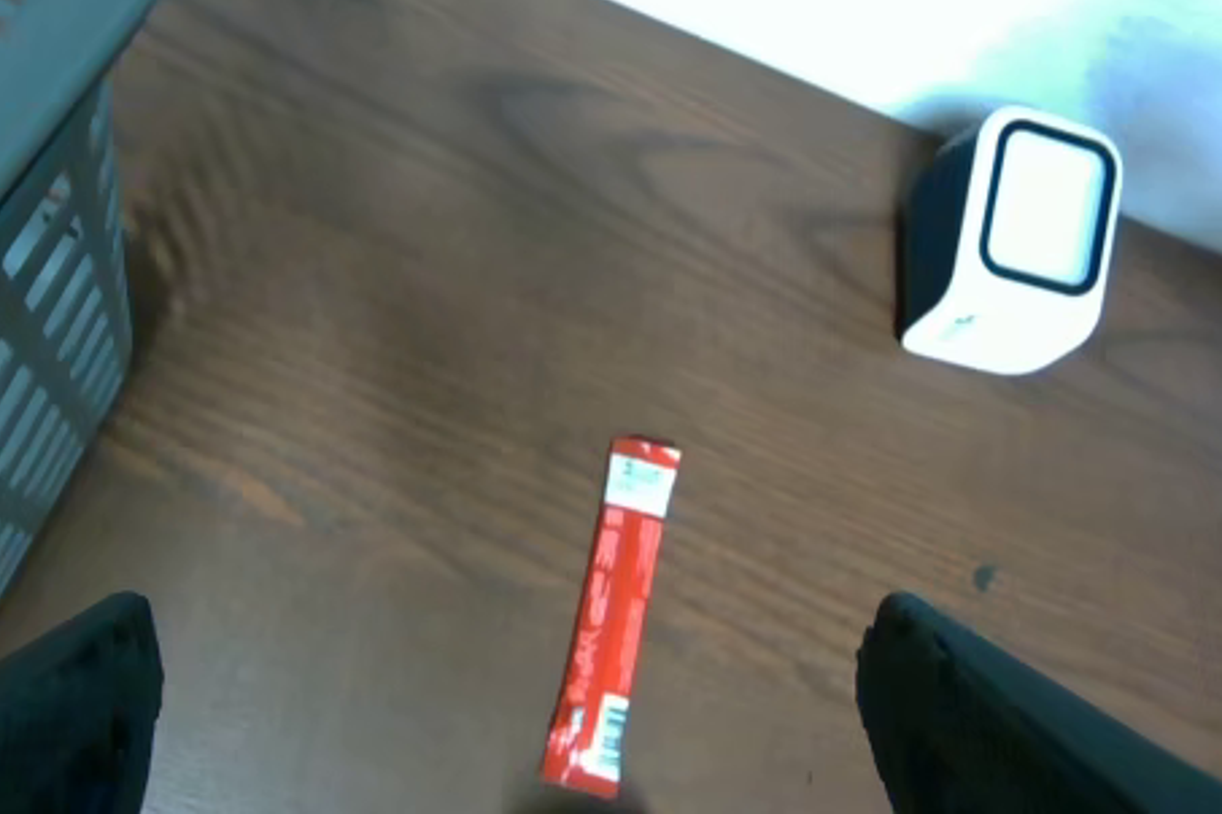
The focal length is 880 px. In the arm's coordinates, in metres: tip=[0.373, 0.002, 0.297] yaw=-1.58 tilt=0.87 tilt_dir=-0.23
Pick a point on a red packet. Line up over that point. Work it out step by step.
Red packet: pixel (584, 756)
Going straight down, the gripper lands at: (324, 668)
Offset right in the picture ≈ 0.113 m
Offset up in the picture ≈ -0.034 m
Picture right, in the arm's axes = (cos(yaw), sin(yaw)) = (cos(-1.58), sin(-1.58)) = (-0.009, -1.000)
Picture up, in the arm's axes = (-sin(yaw), cos(yaw)) = (1.000, -0.009)
Move = offset right * picture right + offset up * picture up = 0.113 * (-0.009, -1.000) + (-0.034) * (1.000, -0.009) = (-0.035, -0.113) m
New position = tip + move = (0.373, 0.002) + (-0.035, -0.113) = (0.338, -0.111) m
Length of the move = sqrt((-0.035)^2 + (-0.113)^2) = 0.118 m
Lined up to begin with (within 0.02 m)? 0.118 >= 0.02, so no
